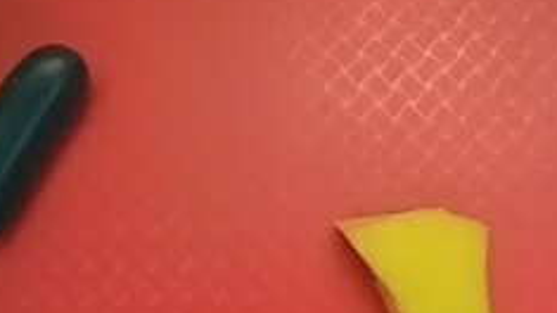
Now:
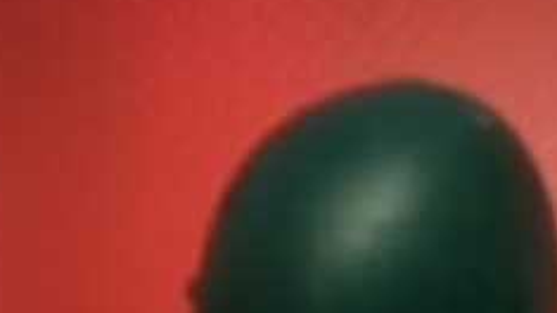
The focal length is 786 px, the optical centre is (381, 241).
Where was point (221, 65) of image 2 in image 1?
out of view
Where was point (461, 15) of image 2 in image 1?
out of view
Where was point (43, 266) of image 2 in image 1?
out of view
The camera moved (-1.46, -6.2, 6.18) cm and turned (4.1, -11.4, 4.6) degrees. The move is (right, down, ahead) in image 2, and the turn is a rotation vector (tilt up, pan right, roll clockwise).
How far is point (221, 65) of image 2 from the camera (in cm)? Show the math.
Same point in image 1: out of view, so can't triangulate
Depth ~ 25.5 cm
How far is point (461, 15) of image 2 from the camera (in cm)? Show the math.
Same point in image 1: out of view, so can't triangulate
Depth ~ 24.3 cm
